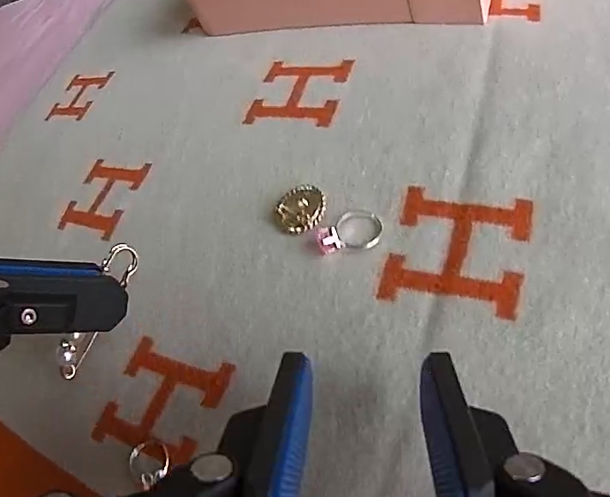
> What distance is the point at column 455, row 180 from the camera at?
17.8 centimeters
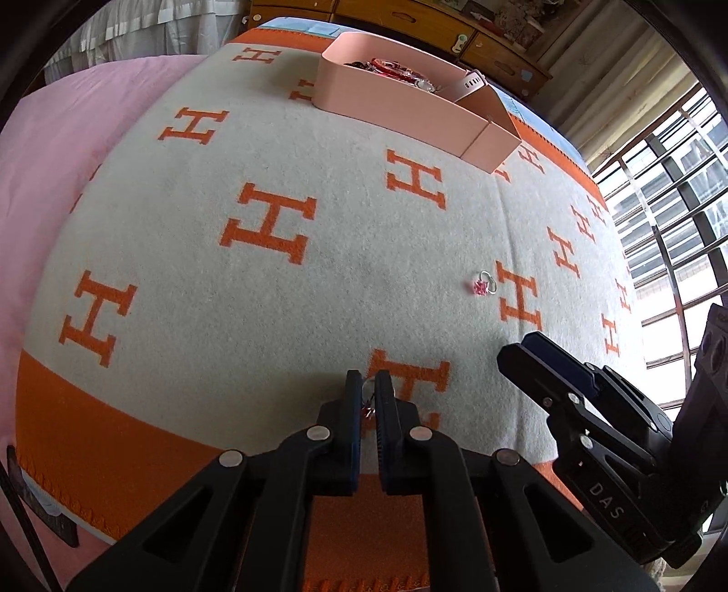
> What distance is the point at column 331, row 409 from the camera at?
9.4 centimeters
